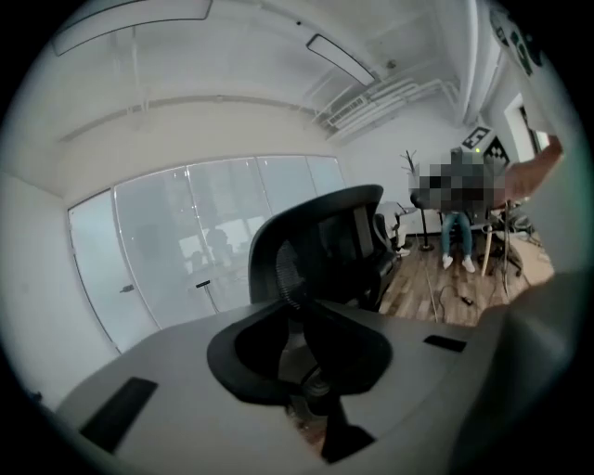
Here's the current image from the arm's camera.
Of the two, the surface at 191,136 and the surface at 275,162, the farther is the surface at 275,162.
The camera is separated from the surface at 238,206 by 2.00 meters.
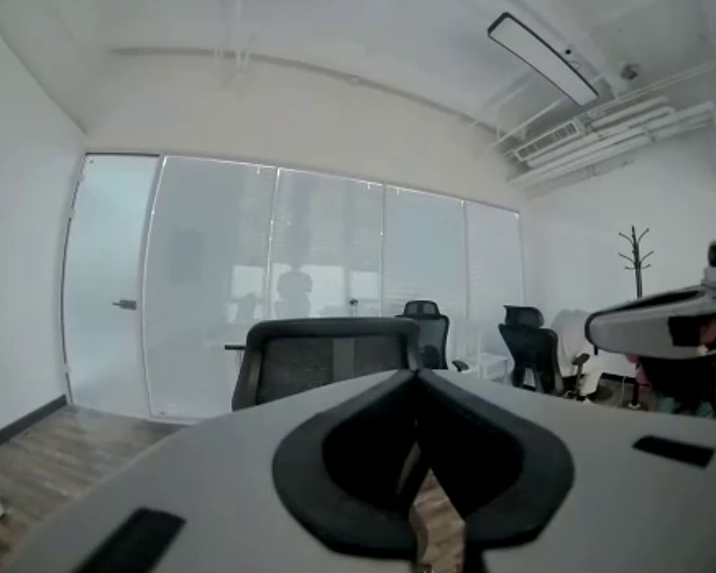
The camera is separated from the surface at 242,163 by 2.19 meters.
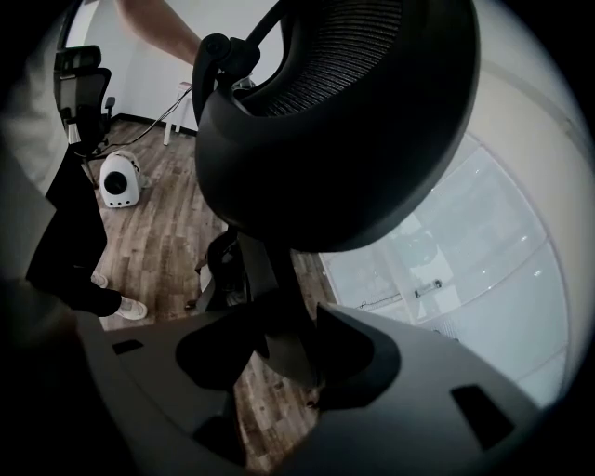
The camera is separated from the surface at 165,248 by 0.84 meters.
